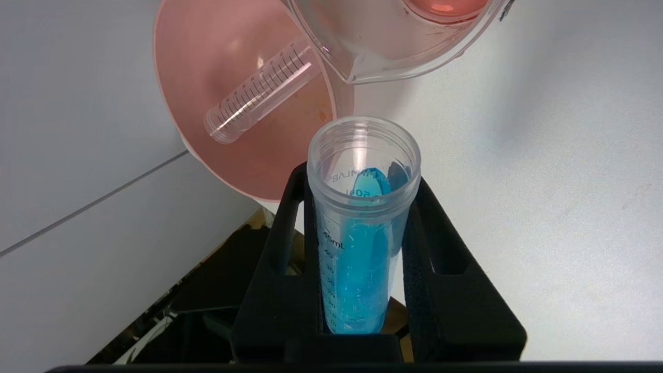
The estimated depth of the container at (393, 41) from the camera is 8.7in.
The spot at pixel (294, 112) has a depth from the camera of 11.0in.
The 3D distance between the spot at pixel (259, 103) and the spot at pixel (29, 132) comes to 7.1in.
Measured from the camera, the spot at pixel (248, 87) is 9.3in away.
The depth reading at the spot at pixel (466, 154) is 9.3in.
